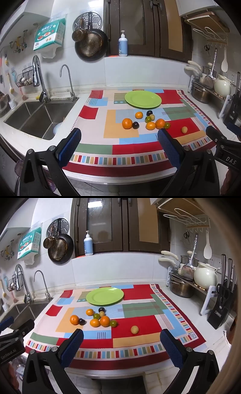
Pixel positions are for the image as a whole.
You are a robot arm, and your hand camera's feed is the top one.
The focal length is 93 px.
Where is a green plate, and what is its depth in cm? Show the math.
Pixel: (143, 99)
Endpoints: (124, 96), (161, 102)
Span in pixels = √((161 − 124)² + (102 − 96)²) = 37 px
Real span ≈ 21.9 cm
Depth = focal length × real span / span in pixels = 93 × 21.9 / 37 = 55.0 cm
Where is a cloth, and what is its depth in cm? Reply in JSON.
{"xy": [96, 144], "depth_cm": 27.9}
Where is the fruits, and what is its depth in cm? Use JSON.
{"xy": [148, 119], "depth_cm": 36.1}
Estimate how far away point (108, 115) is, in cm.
42.5
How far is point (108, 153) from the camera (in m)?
0.254
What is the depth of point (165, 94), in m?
0.610
